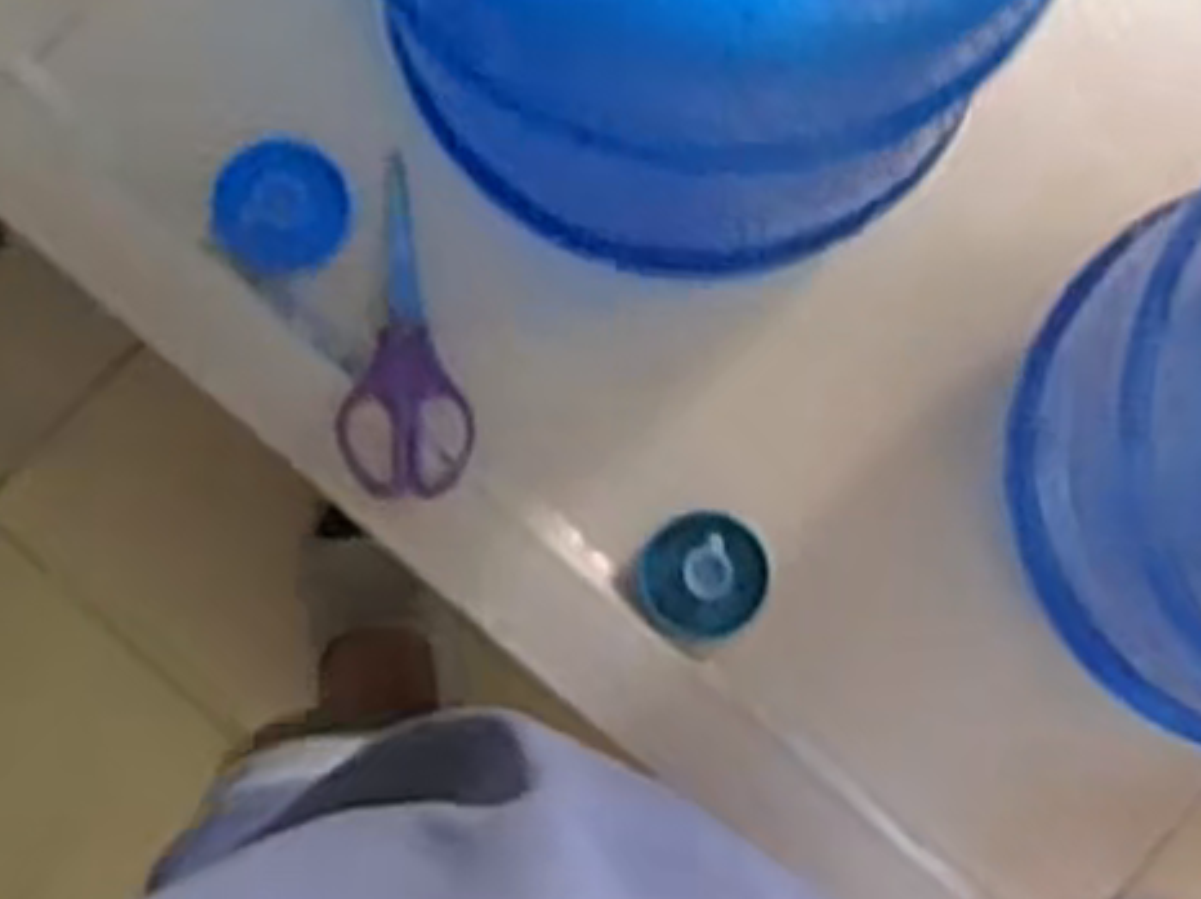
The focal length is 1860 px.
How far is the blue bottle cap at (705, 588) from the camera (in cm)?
81.4
